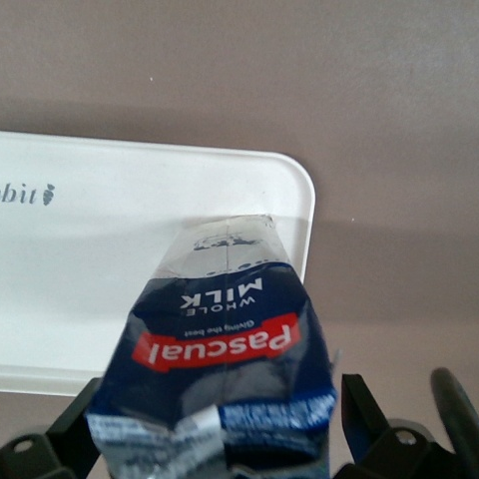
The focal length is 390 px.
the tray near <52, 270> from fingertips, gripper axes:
Left: 14.1 cm / up: 2.2 cm / forward: 13.3 cm.
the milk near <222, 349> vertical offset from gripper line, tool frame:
Up: 3.1 cm.
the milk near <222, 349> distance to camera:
11.9 cm.
